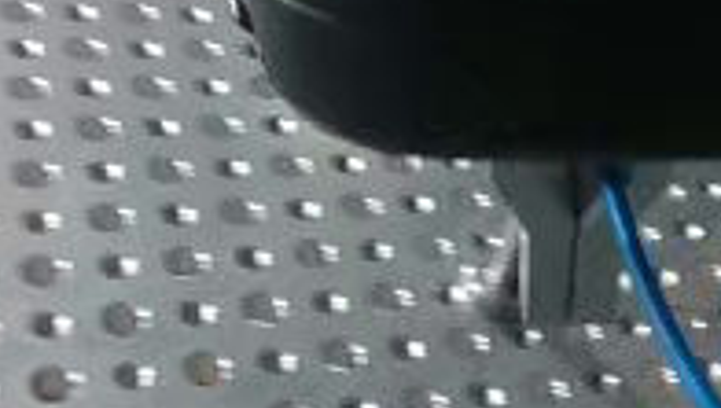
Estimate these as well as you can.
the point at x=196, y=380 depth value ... 230 mm
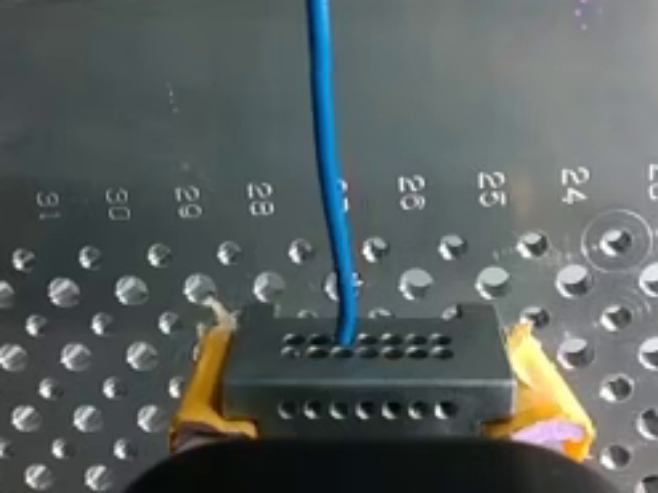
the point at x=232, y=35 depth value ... 199 mm
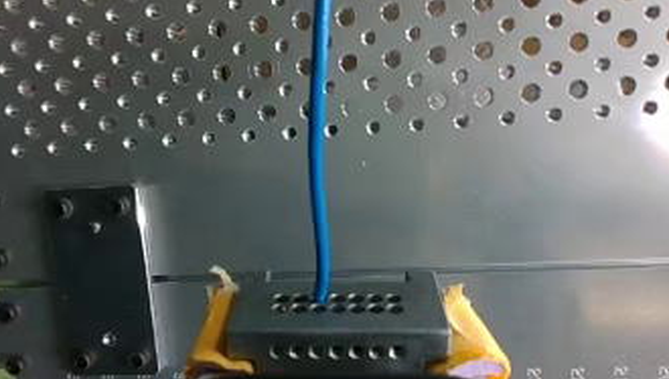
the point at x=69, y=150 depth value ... 306 mm
